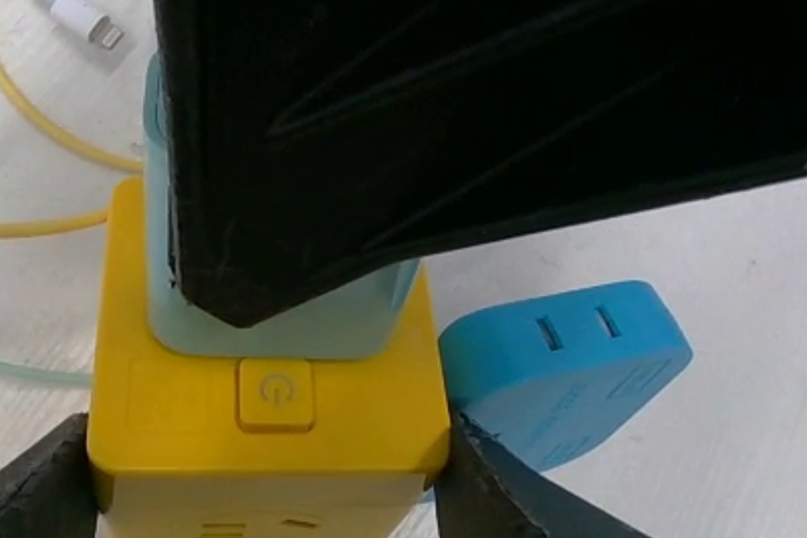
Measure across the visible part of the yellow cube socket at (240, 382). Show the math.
Real size: about 5.7 cm
Edge pixels: (96, 368), (443, 402)
Apparent size = sqrt((443 - 96)^2 + (402 - 368)^2) = 349 px
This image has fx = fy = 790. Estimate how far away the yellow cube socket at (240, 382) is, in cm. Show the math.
Depth = focal length * real size / apparent size = 790 * 5.7 / 349 = 12.9 cm
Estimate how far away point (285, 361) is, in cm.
12.8
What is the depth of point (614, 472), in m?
0.22
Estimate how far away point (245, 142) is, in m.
0.08
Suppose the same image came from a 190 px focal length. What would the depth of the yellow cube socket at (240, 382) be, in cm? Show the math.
Depth = focal length * real size / apparent size = 190 * 5.7 / 349 = 3.1 cm
